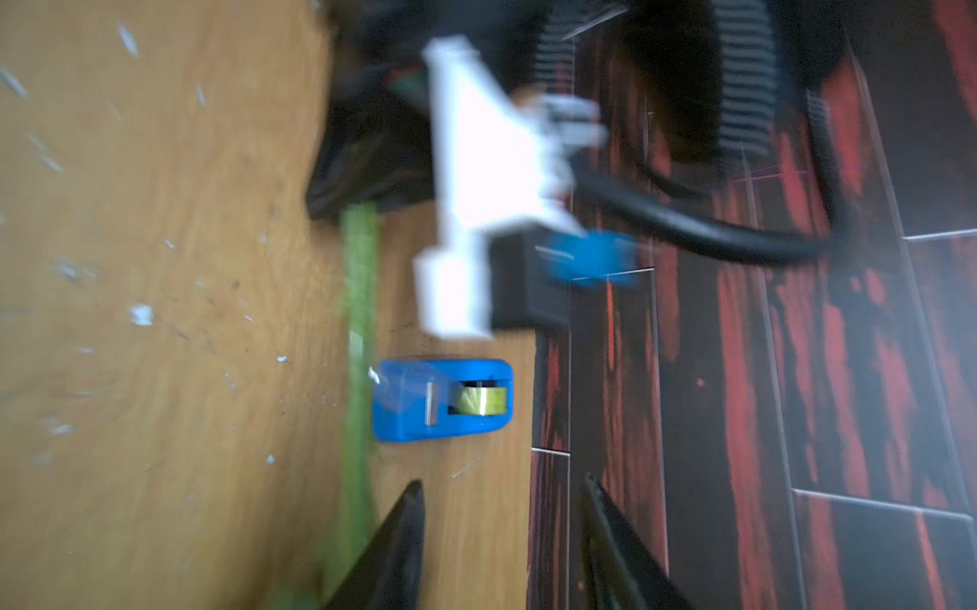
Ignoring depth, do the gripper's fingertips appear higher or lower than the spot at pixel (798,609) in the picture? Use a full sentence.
In the picture, the gripper's fingertips appear higher than the spot at pixel (798,609).

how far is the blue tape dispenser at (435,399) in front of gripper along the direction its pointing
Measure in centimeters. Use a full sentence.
Along where the gripper points, the separation between its tips and the blue tape dispenser at (435,399) is 12.3 cm.

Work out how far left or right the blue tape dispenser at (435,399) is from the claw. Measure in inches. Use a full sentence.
The lateral move that lines the hand up with the blue tape dispenser at (435,399) is 1.7 in left.

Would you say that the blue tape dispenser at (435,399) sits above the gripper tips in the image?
Yes.

